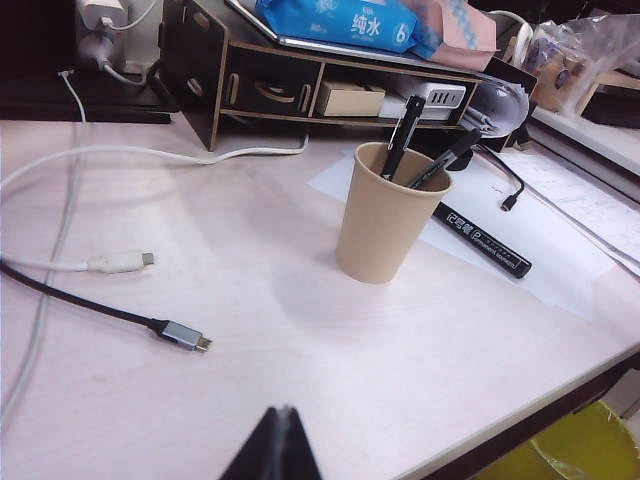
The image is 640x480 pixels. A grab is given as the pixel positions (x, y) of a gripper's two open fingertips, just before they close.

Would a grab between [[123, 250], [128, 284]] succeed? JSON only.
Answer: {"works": true}

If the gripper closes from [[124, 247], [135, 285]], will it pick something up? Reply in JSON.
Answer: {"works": true}

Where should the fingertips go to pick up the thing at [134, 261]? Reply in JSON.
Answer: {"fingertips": [[114, 251], [121, 284]]}

